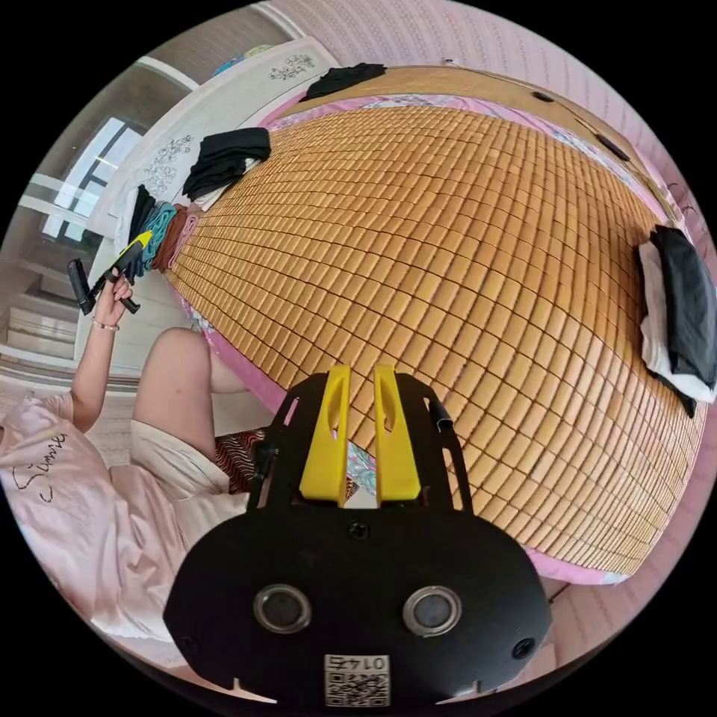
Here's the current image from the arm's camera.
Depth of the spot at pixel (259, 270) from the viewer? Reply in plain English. The distance from the camera to the spot at pixel (259, 270) is 31.8cm.
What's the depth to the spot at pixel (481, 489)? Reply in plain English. The camera sees the spot at pixel (481, 489) at a depth of 17.7cm.
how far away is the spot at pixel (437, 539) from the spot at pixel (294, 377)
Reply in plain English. Between the spot at pixel (294, 377) and the spot at pixel (437, 539), the distance is 24.9cm.
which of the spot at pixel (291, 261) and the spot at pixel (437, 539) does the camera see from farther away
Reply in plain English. In terms of distance to the camera, between the spot at pixel (291, 261) and the spot at pixel (437, 539) the larger belongs to the spot at pixel (291, 261).
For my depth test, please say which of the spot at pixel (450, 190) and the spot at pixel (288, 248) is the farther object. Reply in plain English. When the spot at pixel (450, 190) and the spot at pixel (288, 248) are compared by camera distance, the farther is the spot at pixel (288, 248).
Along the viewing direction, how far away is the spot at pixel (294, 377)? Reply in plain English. The camera's distance to the spot at pixel (294, 377) comes out to 26.4cm.
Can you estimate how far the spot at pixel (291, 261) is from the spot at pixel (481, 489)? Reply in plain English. The distance of the spot at pixel (481, 489) from the spot at pixel (291, 261) is about 39.1cm.
